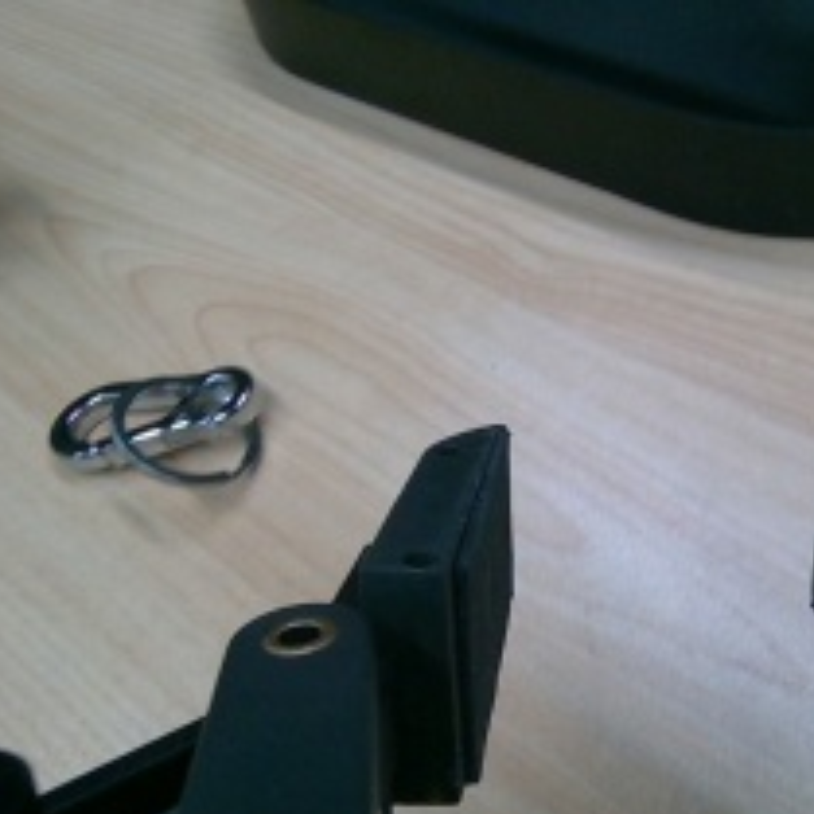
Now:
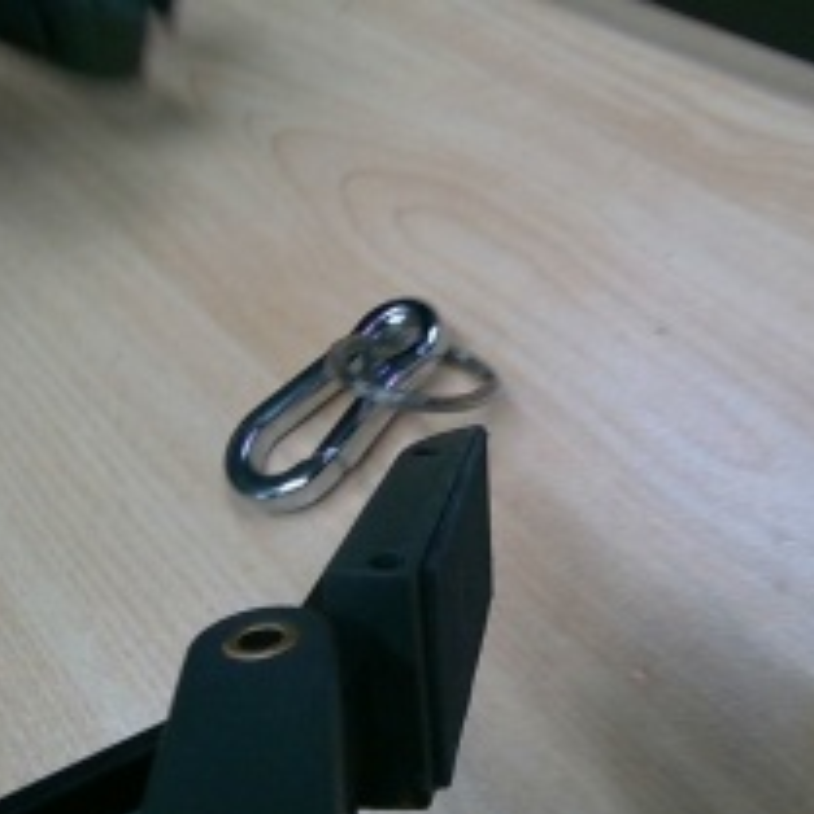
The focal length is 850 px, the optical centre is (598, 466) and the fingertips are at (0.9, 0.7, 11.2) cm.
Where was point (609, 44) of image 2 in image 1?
[438, 180]
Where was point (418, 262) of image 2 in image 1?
[269, 384]
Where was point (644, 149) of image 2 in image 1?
[470, 273]
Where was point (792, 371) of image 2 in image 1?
[597, 462]
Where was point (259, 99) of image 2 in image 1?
[121, 238]
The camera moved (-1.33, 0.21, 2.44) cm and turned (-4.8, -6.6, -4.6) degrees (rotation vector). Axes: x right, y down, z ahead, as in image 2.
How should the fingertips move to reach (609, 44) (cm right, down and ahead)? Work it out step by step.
Same point in image 1: (438, 180)
Lens distortion: small
With the camera's turn undone = (438, 180) rotated by (4.8, 6.6, 4.6) degrees = (561, 94)
Parallax in y = 94 − 44 = 50 px
Pixels from centre = 94 − 466 = -372 px
Depth = (focal length × move down − pixels from centre × move ahead) / parallax = (850 × 0.21 − (-372) × 2.44) / 50 = (178.5 − (-907.68)) / 50 = 1086.18 / 50 = 21.7 cm
Right of the camera = (x − centre x) × depth / focal length = (609 − 598) × 21.7 / 850 = 0.3 cm
Down from the camera = (y − centre y) × depth / focal length = (44 − 466) × 21.7 / 850 = -10.8 cm
From the fingertips = (right, down, depth) − fingertips = (0.3, -10.8, 21.7) − (0.9, 0.7, 11.2) = (-0.6, -11.5, 10.5) cm
Would closing now pinch that exact spot? no
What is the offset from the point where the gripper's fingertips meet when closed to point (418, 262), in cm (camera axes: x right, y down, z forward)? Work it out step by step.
Same point in image 1: (269, 384)
Lens distortion: small
With the camera's turn undone = (269, 384) rotated by (4.8, 6.6, 4.6) degrees = (384, 294)
Parallax in x = 384 − 418 = -34 px
Pixels from centre = 384 − 598 = -214 px
Depth = (focal length × move right − pixels from centre × move ahead) / parallax = (850 × (-1.33) − (-214) × 2.44) / (-34) = (-1130.5 − (-522.16)) / (-34) = -608.34 / (-34) = 17.9 cm
Right of the camera = (x − centre x) × depth / focal length = (418 − 598) × 17.9 / 850 = -3.8 cm
Down from the camera = (y − centre y) × depth / focal length = (262 − 466) × 17.9 / 850 = -4.3 cm
From the fingertips = (right, down, depth) − fingertips = (-3.8, -4.3, 17.9) − (0.9, 0.7, 11.2) = (-4.7, -5.0, 6.7) cm
Would closing now pinch that exact spot? no
